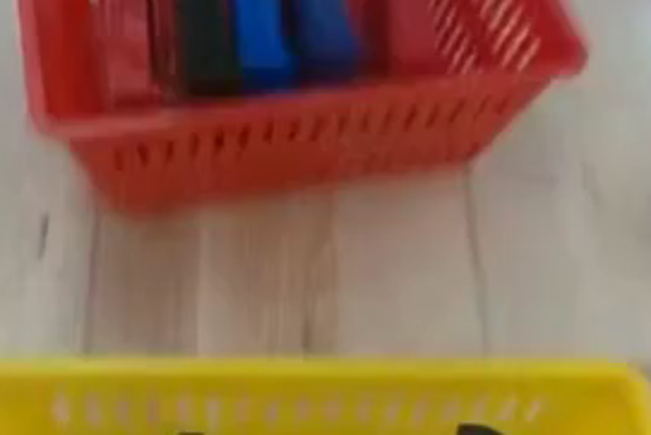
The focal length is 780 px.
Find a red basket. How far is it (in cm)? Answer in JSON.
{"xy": [227, 147], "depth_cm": 21.9}
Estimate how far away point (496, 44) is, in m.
0.25
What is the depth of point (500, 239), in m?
0.26
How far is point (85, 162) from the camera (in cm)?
21.0
